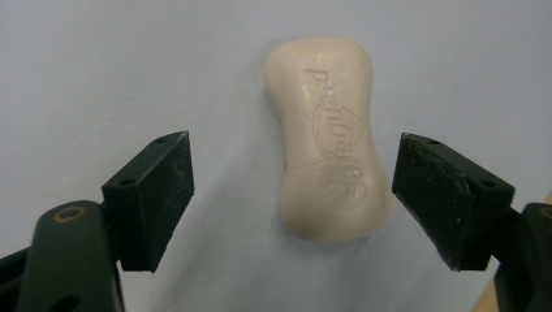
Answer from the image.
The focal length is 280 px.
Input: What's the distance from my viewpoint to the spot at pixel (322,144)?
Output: About 12.0 cm
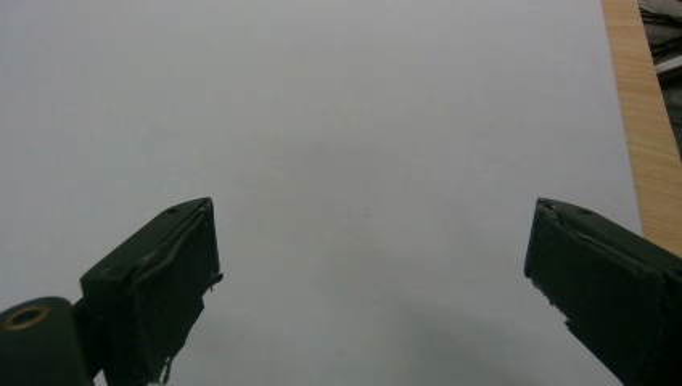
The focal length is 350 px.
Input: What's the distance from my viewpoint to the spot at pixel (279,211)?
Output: About 16.0 cm
